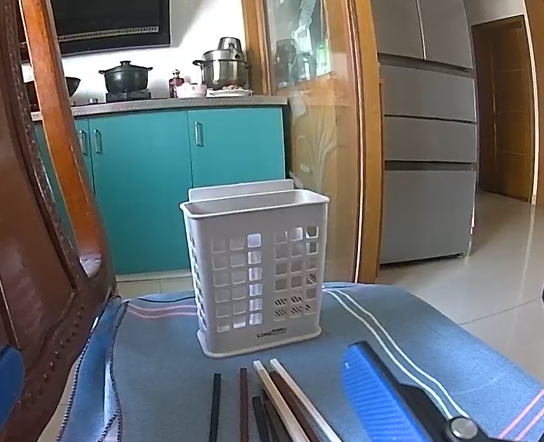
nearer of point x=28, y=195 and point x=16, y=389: Point x=16, y=389.
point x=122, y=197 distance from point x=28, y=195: 1.38 m.
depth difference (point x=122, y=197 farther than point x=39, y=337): 1.34 m.
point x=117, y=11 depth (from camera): 1.68 m.
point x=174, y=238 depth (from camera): 1.68 m.
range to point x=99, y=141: 1.48 m.
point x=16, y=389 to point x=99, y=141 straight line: 1.58 m.
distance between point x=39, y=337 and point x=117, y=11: 1.96 m.
